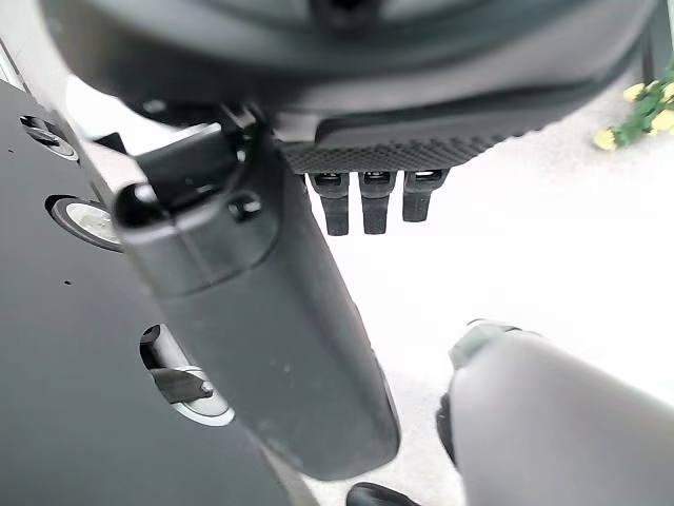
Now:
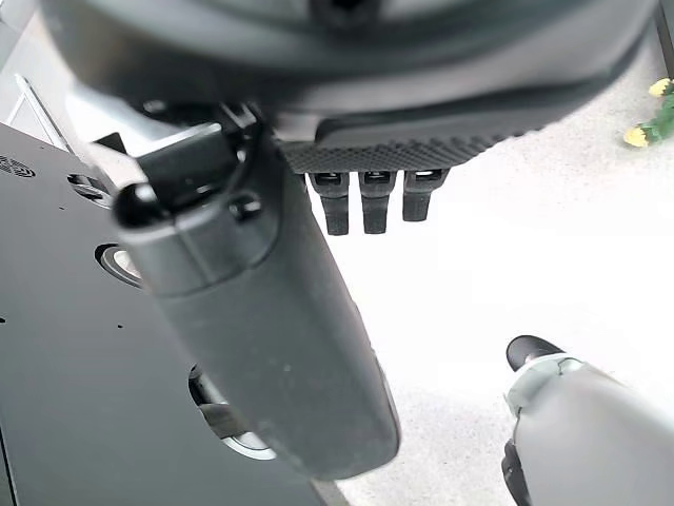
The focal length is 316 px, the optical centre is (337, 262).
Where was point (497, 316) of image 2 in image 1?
[455, 302]
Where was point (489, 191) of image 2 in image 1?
[462, 179]
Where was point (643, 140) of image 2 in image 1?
[612, 143]
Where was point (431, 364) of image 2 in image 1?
[388, 343]
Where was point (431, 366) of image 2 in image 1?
[388, 345]
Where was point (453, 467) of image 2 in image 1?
hidden
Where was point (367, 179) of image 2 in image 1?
on the gripper
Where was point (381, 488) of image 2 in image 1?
hidden
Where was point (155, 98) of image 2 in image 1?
on the gripper
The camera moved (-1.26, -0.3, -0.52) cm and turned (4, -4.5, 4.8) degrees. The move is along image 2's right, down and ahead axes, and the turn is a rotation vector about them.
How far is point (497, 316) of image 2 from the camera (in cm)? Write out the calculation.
In image 1: (455, 302)
Lens distortion: small
Without the rotation = (455, 302) rotated by (-4, 4.5, -4.8) degrees = (490, 315)
Disparity in x = 490 - 497 = -7 px, too small to triangulate
Depth ~ 48.0 cm
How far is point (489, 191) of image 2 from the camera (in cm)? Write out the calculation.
In image 1: (462, 179)
Lens distortion: small
Without the rotation = (462, 179) rotated by (-4, 4.5, -4.8) degrees = (482, 188)
Disparity in x = 482 - 489 = -7 px, too small to triangulate
Depth ~ 51.9 cm
